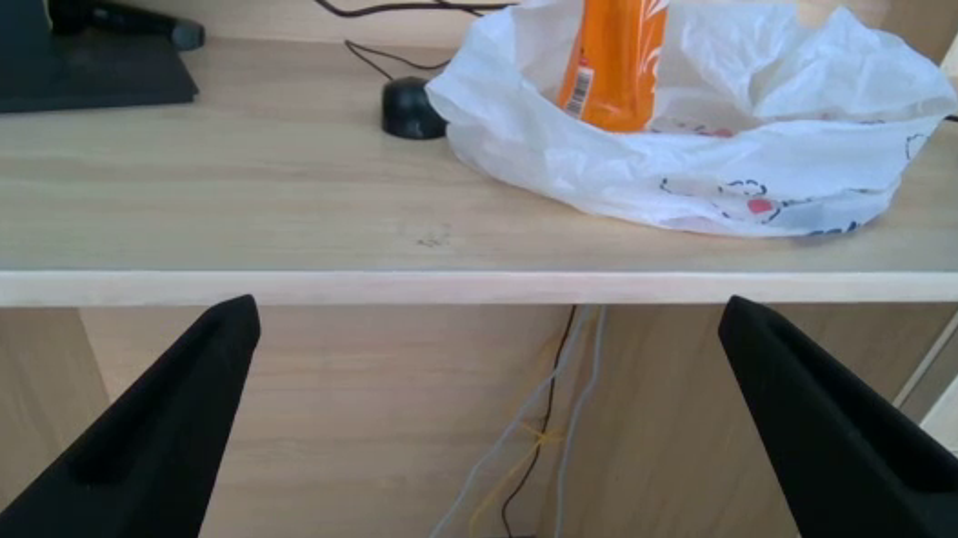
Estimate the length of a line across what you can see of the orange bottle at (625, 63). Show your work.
Actual span: about 5.6 cm
Opposite edges: (572, 56), (655, 68)
Apparent span = sqrt((655 - 572)^2 + (68 - 56)^2) = 84 px
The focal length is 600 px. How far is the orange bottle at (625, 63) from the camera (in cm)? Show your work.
Distance from the camera = focal length * actual span / apparent span = 600 * 5.6 / 84 = 40.0 cm
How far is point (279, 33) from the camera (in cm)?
62.4
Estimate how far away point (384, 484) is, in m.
1.098
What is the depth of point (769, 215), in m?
0.328
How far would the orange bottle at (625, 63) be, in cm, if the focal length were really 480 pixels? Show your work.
Distance from the camera = focal length * actual span / apparent span = 480 * 5.6 / 84 = 32.0 cm
